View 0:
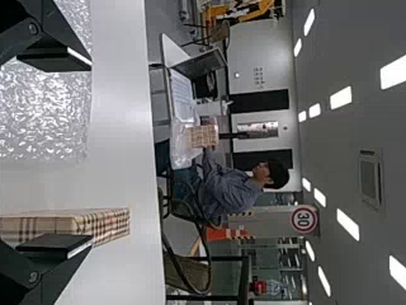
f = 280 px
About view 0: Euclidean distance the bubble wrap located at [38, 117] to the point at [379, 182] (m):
4.24
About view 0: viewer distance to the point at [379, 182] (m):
3.63
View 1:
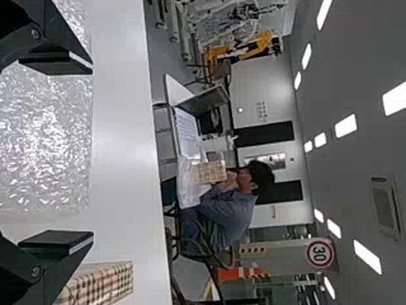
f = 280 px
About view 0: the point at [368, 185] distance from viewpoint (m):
3.96
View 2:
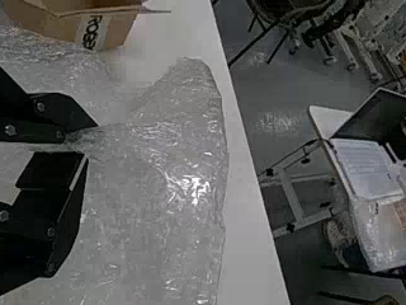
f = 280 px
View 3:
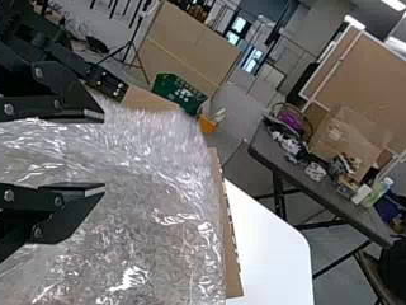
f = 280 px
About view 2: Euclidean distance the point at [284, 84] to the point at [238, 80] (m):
0.59
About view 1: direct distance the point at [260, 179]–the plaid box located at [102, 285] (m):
1.71
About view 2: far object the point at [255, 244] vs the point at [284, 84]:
point at [284, 84]
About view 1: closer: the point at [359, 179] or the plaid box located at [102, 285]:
plaid box located at [102, 285]
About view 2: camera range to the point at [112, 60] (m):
0.50
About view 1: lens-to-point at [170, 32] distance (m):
3.90
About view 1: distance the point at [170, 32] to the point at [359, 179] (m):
3.92
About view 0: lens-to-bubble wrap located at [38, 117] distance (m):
0.30
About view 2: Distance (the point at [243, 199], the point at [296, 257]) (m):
1.35
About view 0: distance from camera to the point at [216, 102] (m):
1.67
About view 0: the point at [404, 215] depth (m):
3.06
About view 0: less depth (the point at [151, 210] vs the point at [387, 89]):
point at [151, 210]
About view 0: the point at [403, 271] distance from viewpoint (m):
3.12
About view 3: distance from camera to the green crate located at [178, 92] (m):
3.23
